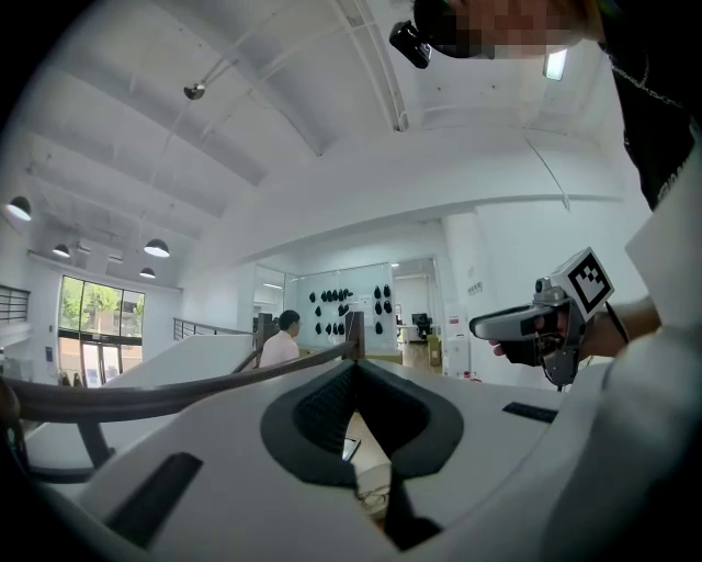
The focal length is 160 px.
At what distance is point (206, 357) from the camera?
1350 mm

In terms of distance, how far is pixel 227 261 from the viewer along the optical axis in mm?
2557

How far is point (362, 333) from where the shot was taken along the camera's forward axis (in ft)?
4.88

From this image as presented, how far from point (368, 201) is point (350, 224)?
0.30 meters

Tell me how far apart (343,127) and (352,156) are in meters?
0.51

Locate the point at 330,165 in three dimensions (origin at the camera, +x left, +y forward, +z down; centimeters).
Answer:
(28.8, 192.3, -152.1)

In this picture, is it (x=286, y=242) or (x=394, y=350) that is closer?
(x=286, y=242)

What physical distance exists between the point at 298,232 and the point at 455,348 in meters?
2.49

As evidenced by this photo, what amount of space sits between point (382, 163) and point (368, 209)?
62.8 centimetres

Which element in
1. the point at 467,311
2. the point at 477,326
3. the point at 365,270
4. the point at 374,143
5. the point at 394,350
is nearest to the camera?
the point at 477,326

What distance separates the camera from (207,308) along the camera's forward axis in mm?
3060

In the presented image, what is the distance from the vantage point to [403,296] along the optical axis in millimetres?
6299

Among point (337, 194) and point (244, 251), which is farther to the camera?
point (244, 251)

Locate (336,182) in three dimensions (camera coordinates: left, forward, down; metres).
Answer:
(0.195, 1.812, -1.168)

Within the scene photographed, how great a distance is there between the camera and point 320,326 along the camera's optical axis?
146.27 inches

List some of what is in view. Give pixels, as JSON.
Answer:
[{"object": "glasses", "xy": [373, 497]}]

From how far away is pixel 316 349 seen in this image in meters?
3.30

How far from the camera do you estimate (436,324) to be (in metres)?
5.49
